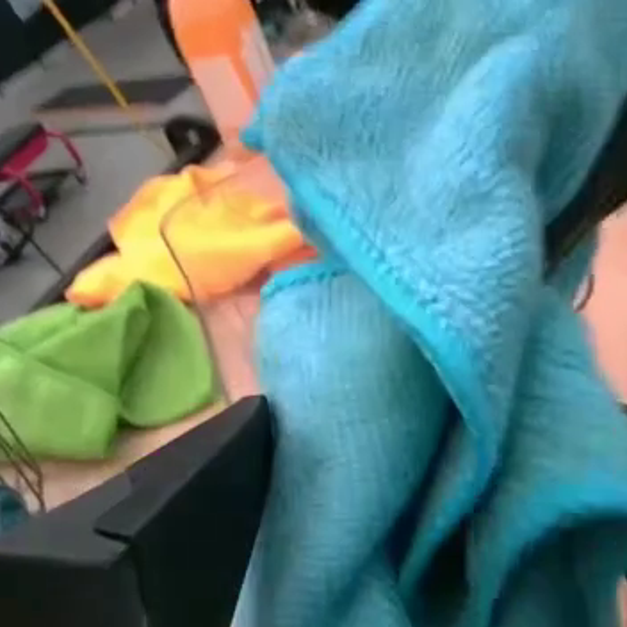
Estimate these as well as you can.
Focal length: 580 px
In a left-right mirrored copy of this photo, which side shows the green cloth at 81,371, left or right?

right

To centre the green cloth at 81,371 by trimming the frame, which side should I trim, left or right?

right

